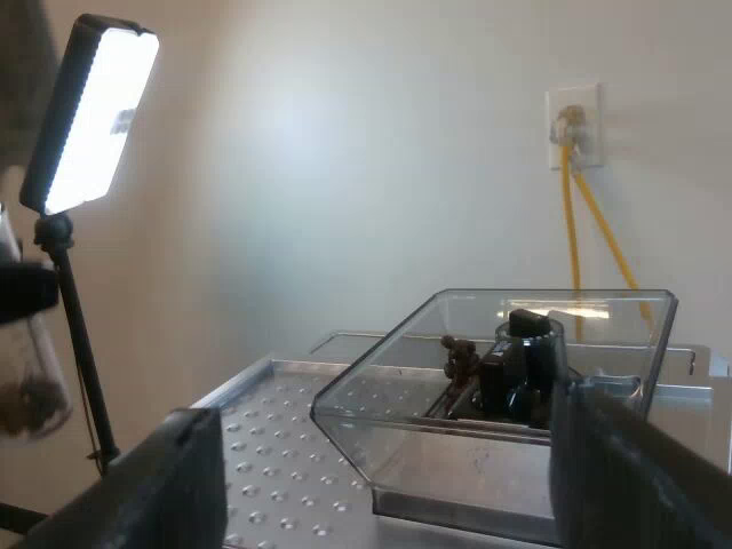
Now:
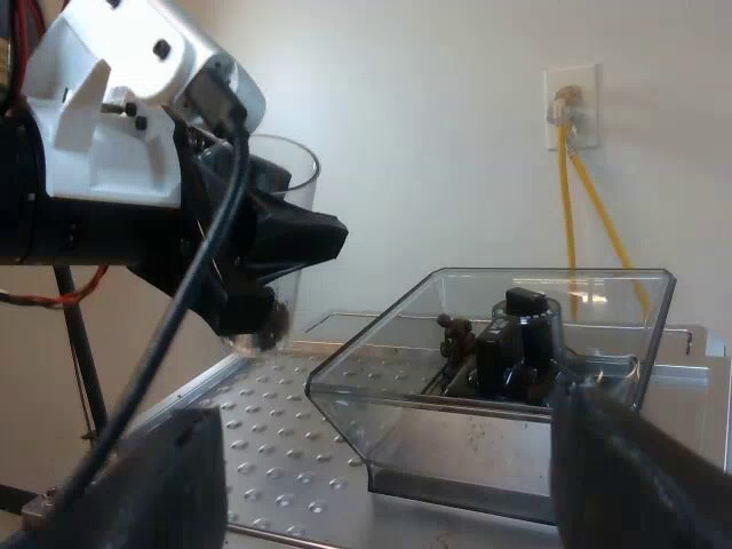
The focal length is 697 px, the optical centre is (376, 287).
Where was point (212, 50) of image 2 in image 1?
moved
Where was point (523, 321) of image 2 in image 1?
[526, 343]
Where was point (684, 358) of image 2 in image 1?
[687, 378]
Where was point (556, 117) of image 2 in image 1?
[559, 136]
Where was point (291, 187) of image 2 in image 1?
moved
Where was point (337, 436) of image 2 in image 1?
[342, 458]
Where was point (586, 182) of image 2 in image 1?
[589, 201]
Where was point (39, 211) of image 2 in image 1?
moved
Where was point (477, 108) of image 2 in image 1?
[480, 128]
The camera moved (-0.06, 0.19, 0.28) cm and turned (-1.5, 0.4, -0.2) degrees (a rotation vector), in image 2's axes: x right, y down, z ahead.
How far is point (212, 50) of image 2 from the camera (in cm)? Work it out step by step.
Same point in image 1: it moved, so can't triangulate
Depth ≈ 25.6 cm
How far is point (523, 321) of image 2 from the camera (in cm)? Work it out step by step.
Same point in image 1: (526, 343)
Lens distortion: small
Corrected for the turn = (526, 343) rotated by (1.5, -0.4, 0.2) degrees = (520, 325)
Shift in y = 325 - 321 = 4 px, too small to triangulate
Depth ≈ 34.2 cm
